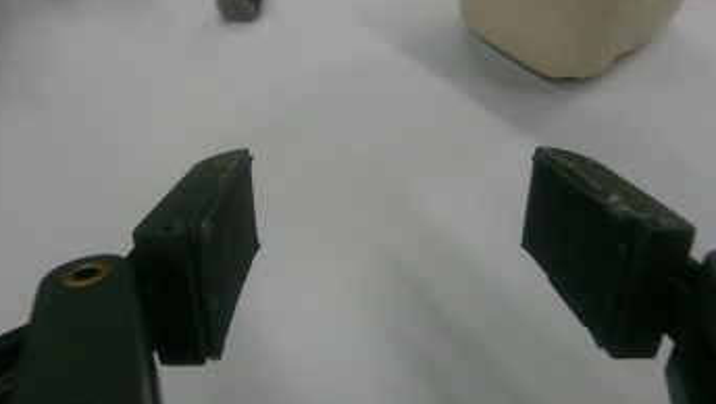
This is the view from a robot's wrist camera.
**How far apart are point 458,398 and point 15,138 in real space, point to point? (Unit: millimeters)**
264

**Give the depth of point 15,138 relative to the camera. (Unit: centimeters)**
24.9

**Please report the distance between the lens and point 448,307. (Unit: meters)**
0.156

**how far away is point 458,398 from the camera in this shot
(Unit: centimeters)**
13.9

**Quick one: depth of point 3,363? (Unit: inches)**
2.6

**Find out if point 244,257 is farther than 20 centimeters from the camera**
No

